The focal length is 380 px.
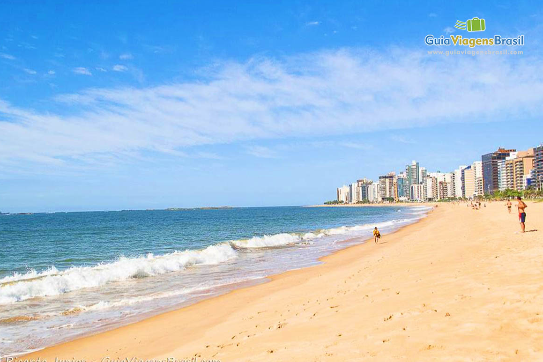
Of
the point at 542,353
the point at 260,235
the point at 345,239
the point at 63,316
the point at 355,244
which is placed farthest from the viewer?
the point at 260,235

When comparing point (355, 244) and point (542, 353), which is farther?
point (355, 244)

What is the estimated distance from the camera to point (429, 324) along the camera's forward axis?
19.9 ft

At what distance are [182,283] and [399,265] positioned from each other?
8856mm

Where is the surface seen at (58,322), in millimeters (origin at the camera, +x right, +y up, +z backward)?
(-5953, -3967, -10700)

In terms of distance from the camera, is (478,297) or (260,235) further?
(260,235)

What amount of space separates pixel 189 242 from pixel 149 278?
19.2 meters

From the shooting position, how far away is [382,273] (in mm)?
12704

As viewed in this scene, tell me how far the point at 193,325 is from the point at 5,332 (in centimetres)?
495

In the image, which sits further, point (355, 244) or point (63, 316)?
point (355, 244)

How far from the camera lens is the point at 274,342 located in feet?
21.6

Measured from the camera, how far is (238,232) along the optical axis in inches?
1937

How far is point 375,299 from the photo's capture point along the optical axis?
865 cm

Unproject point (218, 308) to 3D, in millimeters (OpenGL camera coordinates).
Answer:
(-1554, -3762, -11210)

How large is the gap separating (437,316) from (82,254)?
2825cm

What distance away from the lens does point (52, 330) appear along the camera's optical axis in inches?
389

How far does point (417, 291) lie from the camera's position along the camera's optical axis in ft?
28.5

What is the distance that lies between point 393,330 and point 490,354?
1.56m

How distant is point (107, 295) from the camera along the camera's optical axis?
1423 cm

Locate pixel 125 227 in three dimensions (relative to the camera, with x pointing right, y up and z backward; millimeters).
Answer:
(-25531, -8143, -66801)

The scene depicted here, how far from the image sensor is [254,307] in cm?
1072

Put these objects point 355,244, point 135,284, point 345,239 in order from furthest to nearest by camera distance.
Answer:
point 345,239
point 355,244
point 135,284

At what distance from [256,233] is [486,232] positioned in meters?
28.4
